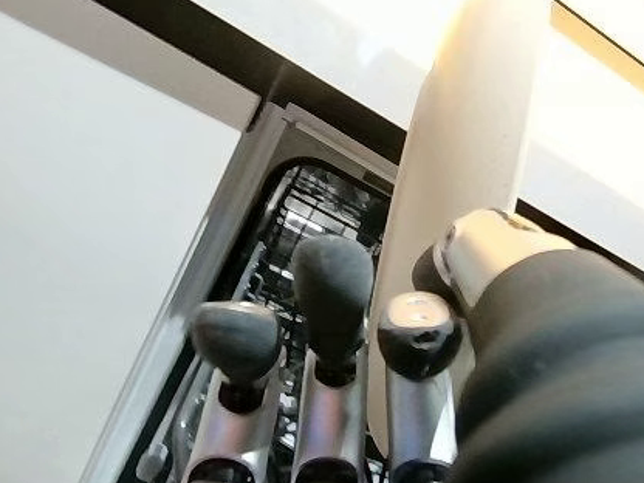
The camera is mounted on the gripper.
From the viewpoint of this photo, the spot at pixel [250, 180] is 36 cm away.
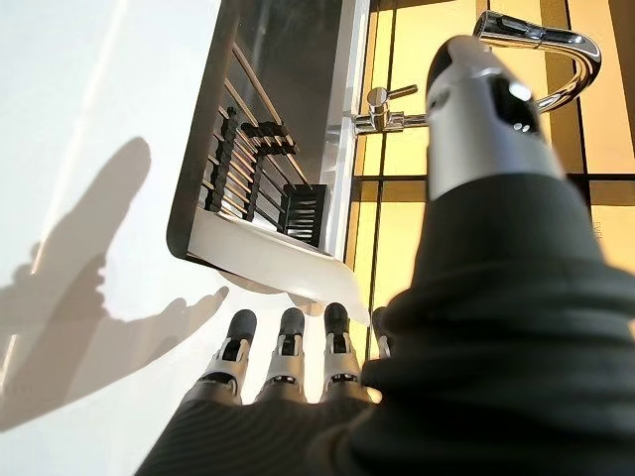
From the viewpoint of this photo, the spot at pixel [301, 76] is 60 cm away.
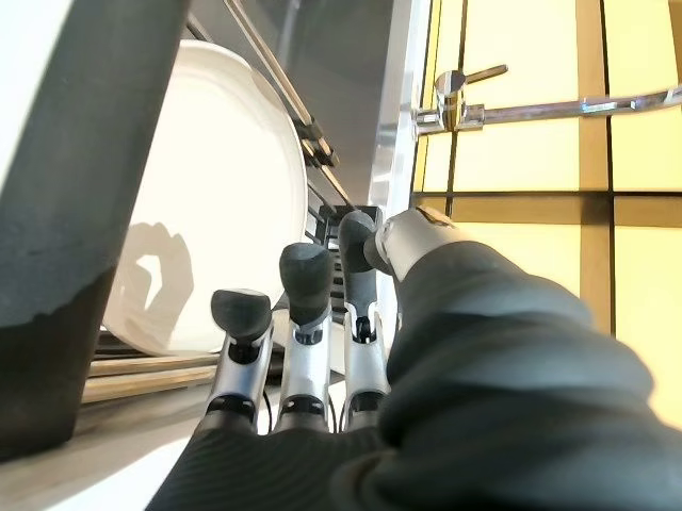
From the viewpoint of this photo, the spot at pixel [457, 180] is 54 cm away.
